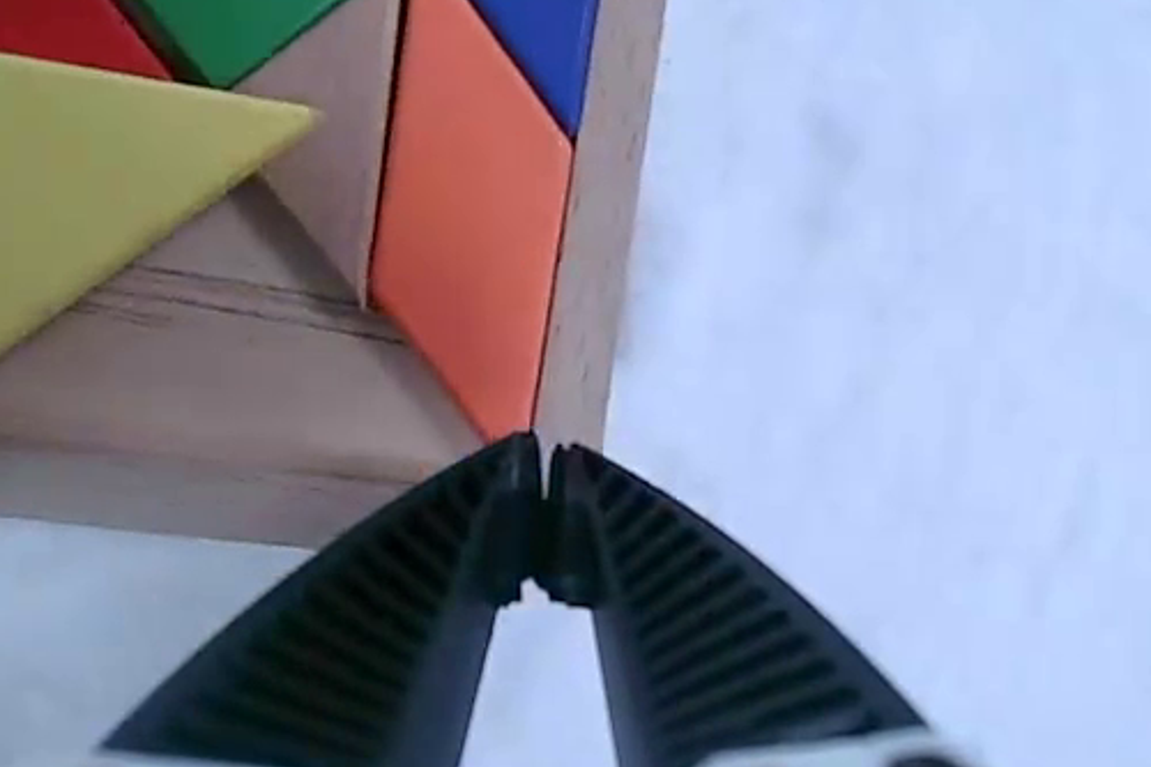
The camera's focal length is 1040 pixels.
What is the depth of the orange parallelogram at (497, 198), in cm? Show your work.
Actual size ≈ 2.8 cm
Endpoints: (383, 183), (565, 208)
Apparent size = √((565 − 383)² + (208 − 183)²) = 184 px
Distance = focal length × actual size / apparent size = 1040 × 2.8 / 184 = 15.8 cm
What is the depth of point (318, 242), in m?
0.15
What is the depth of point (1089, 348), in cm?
17.4
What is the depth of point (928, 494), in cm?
17.2
